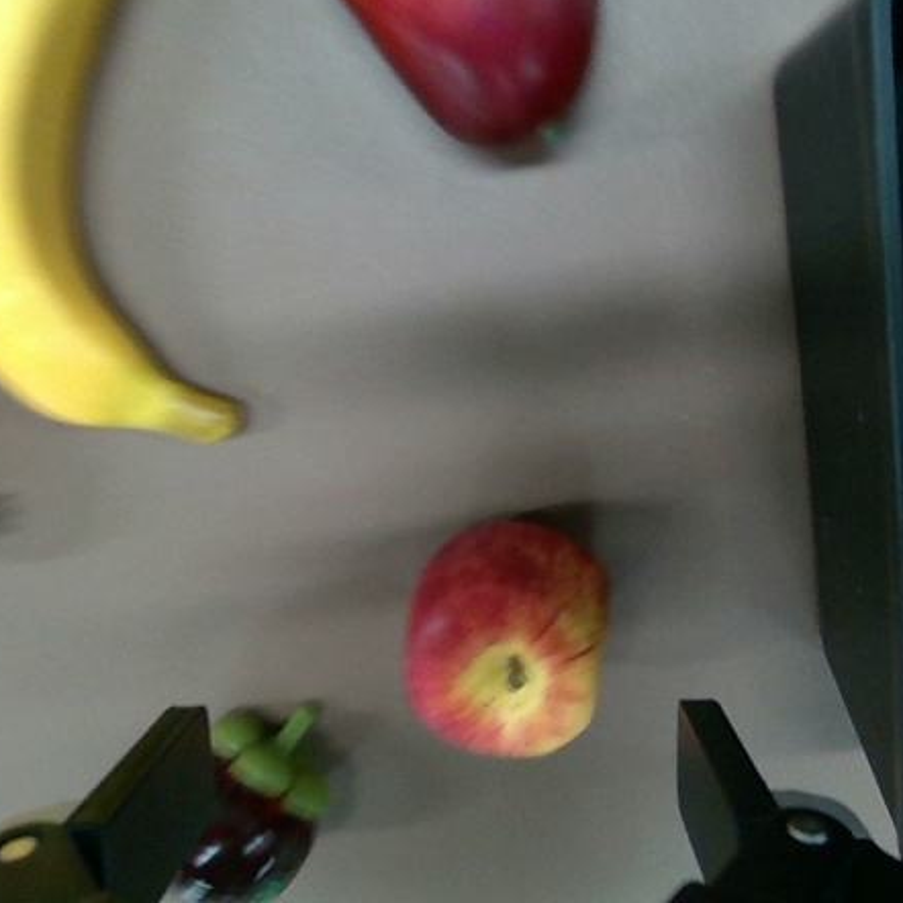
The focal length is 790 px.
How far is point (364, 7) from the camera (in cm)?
19.9
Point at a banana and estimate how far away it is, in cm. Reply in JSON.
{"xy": [9, 3], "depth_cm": 21.0}
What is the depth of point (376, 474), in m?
0.285
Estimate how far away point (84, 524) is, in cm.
29.7
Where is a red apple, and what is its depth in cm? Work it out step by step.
Position in the image: (513, 597)
Endpoints: (489, 754), (522, 522)
Size in pixels = √((522 - 489)² + (754 - 522)²) = 234 px
True size ≈ 7.4 cm
Depth = focal length · true size / size in pixels = 790 · 7.4 / 234 = 25.0 cm
